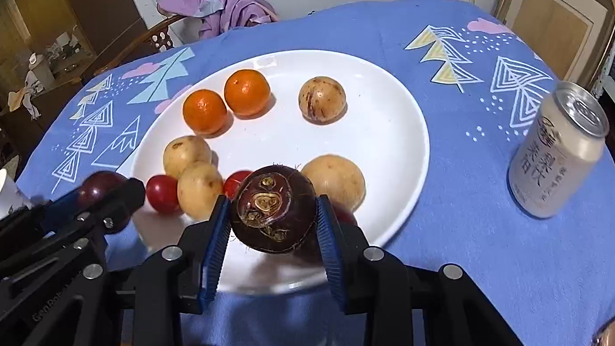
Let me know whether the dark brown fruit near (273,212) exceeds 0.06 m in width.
No

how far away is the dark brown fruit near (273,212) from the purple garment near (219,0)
~0.949 m

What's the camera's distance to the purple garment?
Estimated at 0.884 m.

